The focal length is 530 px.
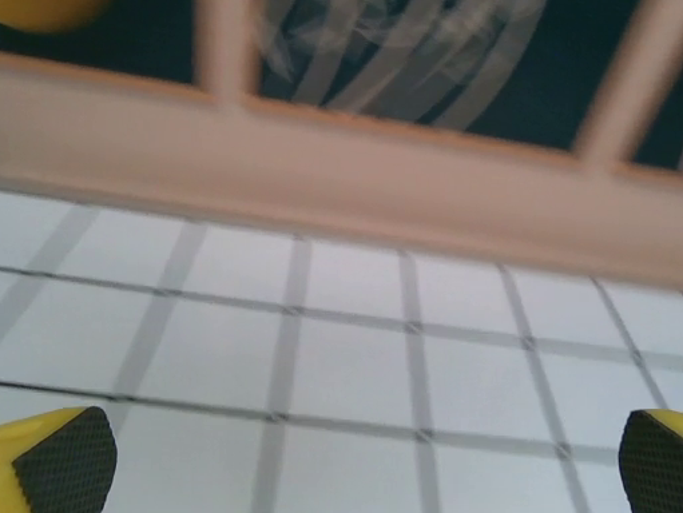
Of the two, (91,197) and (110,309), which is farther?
(91,197)

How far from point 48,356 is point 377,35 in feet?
1.120

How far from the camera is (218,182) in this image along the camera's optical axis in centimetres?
51.5

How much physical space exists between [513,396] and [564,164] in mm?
229

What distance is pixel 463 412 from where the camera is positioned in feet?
1.234

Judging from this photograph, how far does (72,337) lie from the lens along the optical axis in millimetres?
373

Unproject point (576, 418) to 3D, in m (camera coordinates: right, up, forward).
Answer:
(0.174, -0.120, 0.387)

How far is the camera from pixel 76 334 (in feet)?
1.233

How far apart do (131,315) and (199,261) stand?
0.258ft

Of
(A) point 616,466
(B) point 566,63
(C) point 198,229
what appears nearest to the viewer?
(A) point 616,466

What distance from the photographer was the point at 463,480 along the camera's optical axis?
1.098 feet

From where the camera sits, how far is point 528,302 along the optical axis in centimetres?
48.4

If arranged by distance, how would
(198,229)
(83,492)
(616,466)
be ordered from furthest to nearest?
(198,229) > (616,466) > (83,492)

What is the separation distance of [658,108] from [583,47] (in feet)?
0.316

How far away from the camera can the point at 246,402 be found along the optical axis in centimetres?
35.4

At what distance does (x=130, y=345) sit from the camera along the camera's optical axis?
376mm

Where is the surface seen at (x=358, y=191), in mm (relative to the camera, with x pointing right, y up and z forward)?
(17, 63, 515)

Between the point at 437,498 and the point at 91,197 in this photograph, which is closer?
the point at 437,498

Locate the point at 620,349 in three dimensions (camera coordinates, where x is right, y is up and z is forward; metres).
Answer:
(0.244, -0.081, 0.453)

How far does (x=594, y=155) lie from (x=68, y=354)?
1.529 feet

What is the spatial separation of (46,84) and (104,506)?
1.178 ft

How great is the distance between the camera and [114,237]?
1.516 ft

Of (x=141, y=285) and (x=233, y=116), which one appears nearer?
(x=141, y=285)
